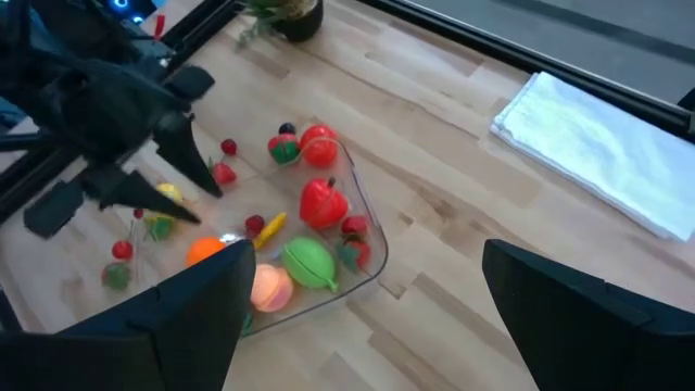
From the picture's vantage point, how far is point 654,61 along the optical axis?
140.4 cm

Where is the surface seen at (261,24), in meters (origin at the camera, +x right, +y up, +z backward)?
(-0.154, 0.312, -0.644)

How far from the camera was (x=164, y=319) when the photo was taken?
59 millimetres

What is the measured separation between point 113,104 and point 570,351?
302mm

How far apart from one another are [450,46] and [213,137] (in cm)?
39.6

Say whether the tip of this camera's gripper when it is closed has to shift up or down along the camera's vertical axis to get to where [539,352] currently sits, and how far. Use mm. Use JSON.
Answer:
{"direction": "down", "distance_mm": 21}

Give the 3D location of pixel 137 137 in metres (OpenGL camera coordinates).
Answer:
(-0.166, 0.046, -0.280)

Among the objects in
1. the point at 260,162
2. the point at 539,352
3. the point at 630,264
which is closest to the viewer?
the point at 539,352

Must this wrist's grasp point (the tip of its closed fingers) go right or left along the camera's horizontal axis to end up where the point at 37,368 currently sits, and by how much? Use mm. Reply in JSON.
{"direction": "left", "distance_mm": 42}

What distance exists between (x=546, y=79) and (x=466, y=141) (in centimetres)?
13.6

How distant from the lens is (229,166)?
1.738 ft

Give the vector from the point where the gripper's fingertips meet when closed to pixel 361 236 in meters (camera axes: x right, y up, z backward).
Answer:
(0.008, -0.030, -0.312)

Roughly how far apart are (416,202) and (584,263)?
7.63 inches

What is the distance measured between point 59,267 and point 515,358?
618 millimetres

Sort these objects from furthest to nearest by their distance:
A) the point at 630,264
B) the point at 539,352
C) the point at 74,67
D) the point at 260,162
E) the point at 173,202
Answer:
the point at 260,162 → the point at 630,264 → the point at 173,202 → the point at 74,67 → the point at 539,352

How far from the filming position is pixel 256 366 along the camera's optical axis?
1.321 feet

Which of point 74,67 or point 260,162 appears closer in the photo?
point 74,67

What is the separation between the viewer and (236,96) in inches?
23.18

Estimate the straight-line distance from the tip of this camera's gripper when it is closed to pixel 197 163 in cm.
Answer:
25.6

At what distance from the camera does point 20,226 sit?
1.865 feet

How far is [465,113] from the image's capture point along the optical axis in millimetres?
487

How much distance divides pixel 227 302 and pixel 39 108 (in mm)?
265

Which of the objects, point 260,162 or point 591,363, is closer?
point 591,363

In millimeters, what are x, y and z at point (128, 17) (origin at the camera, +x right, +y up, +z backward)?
(-448, 366, -724)

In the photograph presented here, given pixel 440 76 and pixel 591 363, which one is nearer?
pixel 591 363

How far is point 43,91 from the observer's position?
9.66 inches

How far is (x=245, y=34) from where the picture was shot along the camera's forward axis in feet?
2.113
